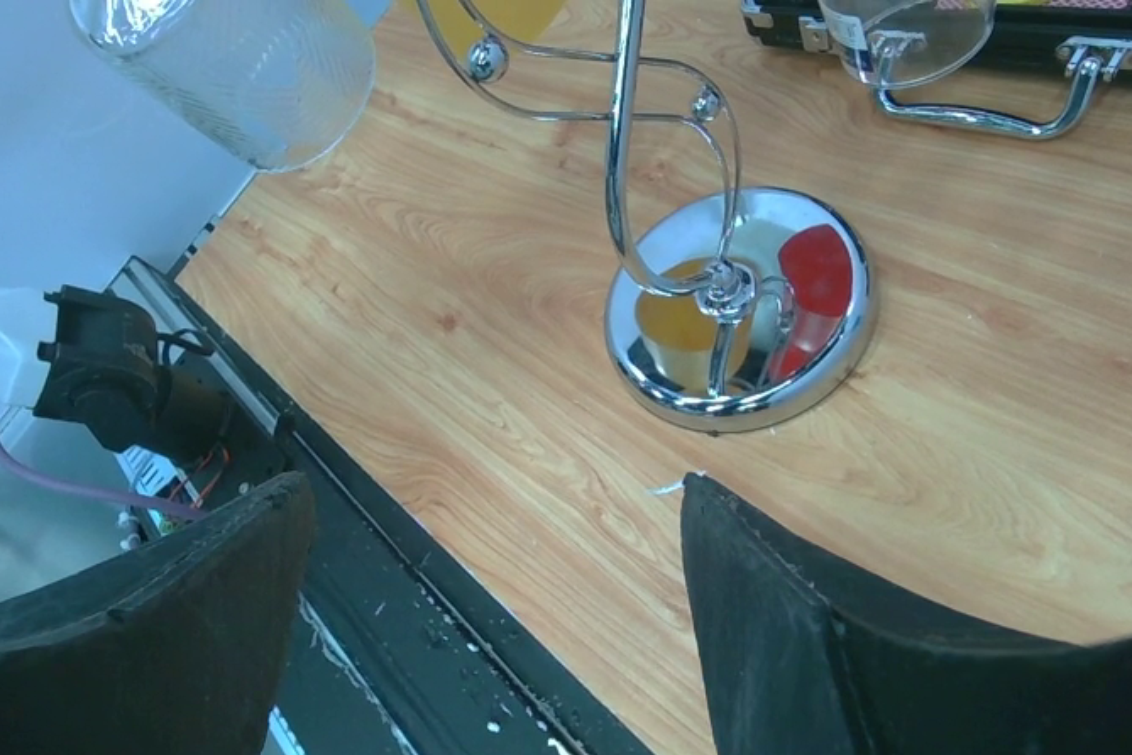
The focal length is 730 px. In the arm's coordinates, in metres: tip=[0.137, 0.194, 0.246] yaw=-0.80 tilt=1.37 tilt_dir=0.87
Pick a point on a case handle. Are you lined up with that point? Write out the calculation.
Case handle: at (1100, 58)
Spot straight below the gripper: (741, 646)
Gap right in the image: about 0.207 m
Gap up in the image: about 0.242 m
Image right, in the arm's axes = (cos(yaw), sin(yaw)) = (cos(-0.80), sin(-0.80)) = (0.697, -0.717)
Image up, in the arm's axes = (-sin(yaw), cos(yaw)) = (0.717, 0.697)
Move = gap right * image right + gap up * image up = 0.207 * (0.697, -0.717) + 0.242 * (0.717, 0.697) = (0.318, 0.020) m
New position = tip + move = (0.137, 0.194) + (0.318, 0.020) = (0.455, 0.214) m
Length of the move = sqrt(0.318^2 + 0.020^2) = 0.319 m
Lined up (within 0.02 m)? 0.319 >= 0.02, so no
